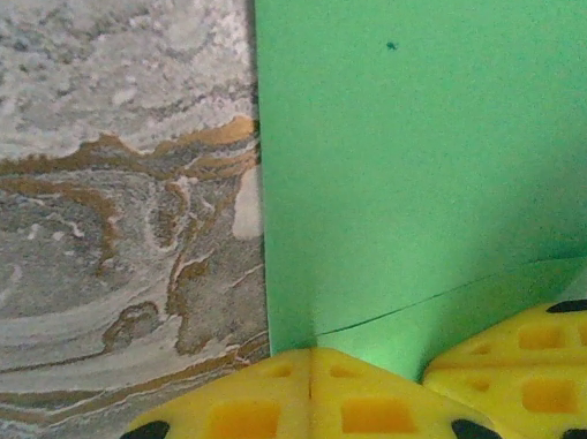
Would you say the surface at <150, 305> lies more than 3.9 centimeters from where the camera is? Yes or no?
yes
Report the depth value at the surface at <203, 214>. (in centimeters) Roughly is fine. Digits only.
7
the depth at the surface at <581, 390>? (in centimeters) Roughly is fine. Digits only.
9
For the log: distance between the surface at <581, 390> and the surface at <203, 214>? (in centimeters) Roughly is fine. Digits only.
8
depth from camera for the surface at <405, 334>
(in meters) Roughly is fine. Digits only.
0.10
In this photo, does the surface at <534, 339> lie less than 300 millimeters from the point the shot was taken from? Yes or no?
yes
